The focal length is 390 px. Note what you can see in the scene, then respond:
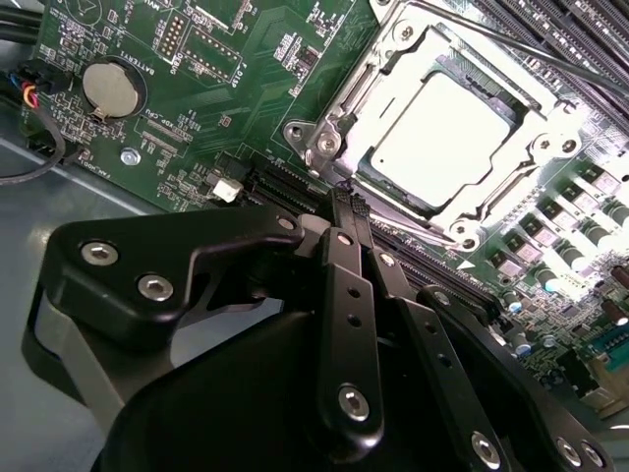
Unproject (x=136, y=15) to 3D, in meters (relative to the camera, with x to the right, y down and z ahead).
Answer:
(-0.062, -0.076, 0.134)

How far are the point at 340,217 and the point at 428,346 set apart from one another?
0.201 ft

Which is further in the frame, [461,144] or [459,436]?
[461,144]

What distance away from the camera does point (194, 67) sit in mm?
143

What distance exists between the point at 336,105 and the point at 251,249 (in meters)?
0.07

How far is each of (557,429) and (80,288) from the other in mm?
98

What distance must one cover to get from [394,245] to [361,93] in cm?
7.0

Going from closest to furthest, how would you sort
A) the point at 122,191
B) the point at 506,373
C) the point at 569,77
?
the point at 506,373 → the point at 569,77 → the point at 122,191

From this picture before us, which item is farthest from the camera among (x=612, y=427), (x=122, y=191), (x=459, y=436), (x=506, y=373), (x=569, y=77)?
(x=612, y=427)

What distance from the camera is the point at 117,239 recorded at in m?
0.08

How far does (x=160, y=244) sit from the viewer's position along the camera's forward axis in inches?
3.20

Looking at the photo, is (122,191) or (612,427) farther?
(612,427)

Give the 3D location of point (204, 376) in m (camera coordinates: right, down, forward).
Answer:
(-0.018, 0.024, 0.065)

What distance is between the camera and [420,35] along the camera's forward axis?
130 millimetres

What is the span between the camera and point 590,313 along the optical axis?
0.20 metres

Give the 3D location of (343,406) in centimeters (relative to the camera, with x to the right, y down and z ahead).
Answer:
(0.5, 2.8, 6.2)

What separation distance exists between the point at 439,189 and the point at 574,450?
0.10 m

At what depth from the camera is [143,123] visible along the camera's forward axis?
0.506 ft

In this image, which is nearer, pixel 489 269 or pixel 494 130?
pixel 494 130

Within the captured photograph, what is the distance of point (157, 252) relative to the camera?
7.9 cm

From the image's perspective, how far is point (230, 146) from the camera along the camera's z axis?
0.519 feet

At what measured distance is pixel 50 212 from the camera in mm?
148
